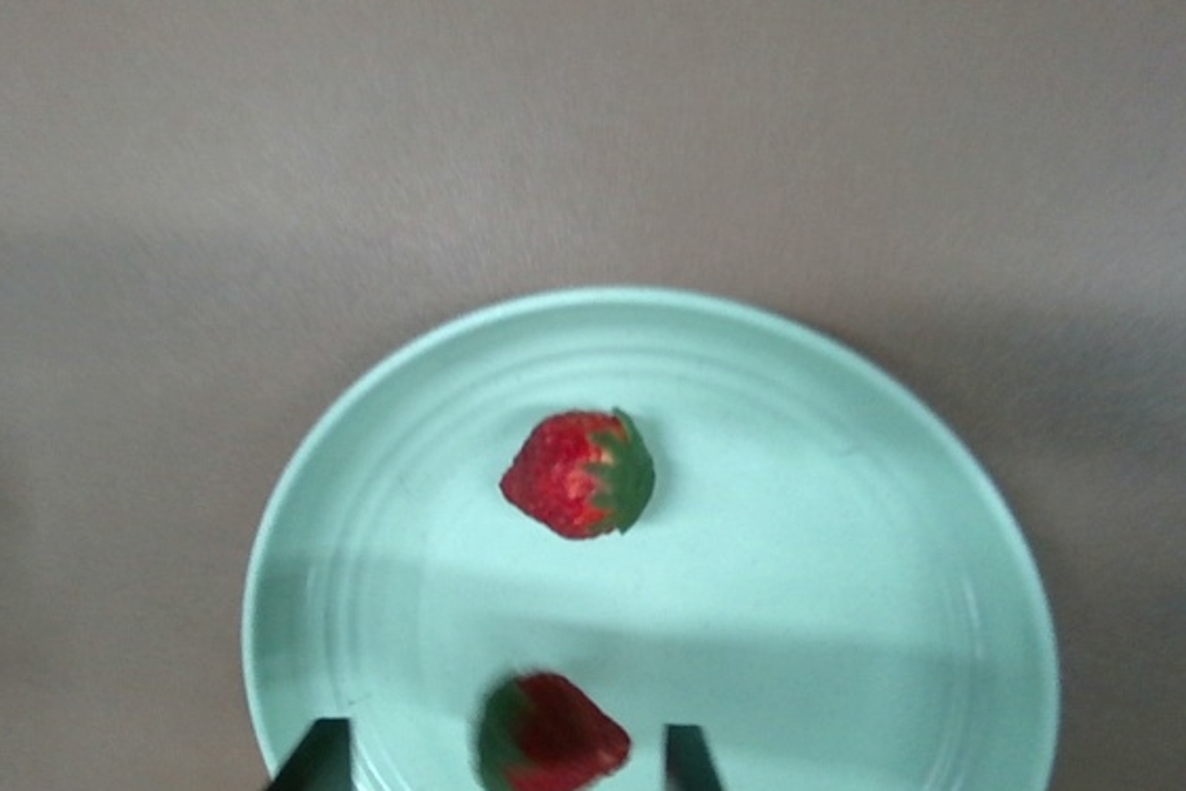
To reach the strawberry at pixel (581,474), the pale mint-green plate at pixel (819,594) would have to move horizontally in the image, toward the left.
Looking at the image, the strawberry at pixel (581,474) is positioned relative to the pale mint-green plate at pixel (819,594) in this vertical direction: up.
